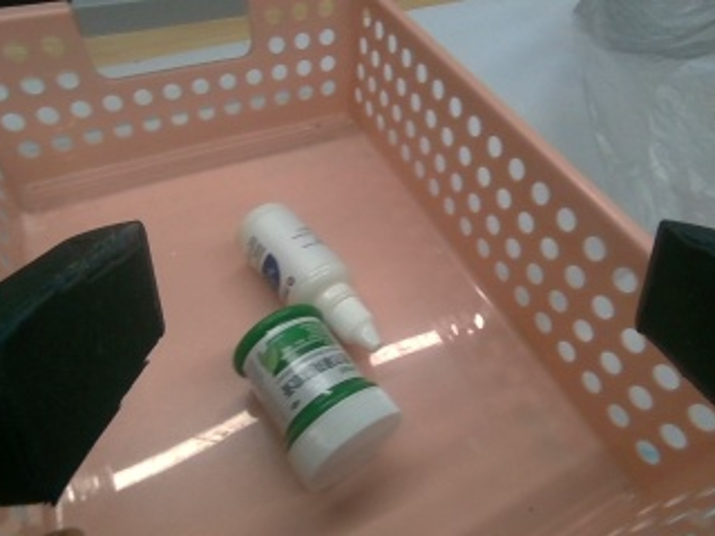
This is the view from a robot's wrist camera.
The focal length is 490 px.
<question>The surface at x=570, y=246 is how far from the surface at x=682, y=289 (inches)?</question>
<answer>4.2 inches</answer>
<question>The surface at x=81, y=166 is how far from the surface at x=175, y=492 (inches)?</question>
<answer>7.3 inches</answer>
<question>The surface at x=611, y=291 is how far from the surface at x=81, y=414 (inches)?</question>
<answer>6.3 inches</answer>
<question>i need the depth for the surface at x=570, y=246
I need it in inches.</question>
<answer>6.9 inches</answer>
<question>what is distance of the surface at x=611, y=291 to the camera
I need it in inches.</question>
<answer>6.5 inches</answer>
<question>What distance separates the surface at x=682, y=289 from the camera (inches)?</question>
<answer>2.9 inches</answer>
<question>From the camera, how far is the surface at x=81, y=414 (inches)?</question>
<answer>2.5 inches</answer>
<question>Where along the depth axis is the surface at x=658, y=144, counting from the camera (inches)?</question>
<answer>12.3 inches</answer>
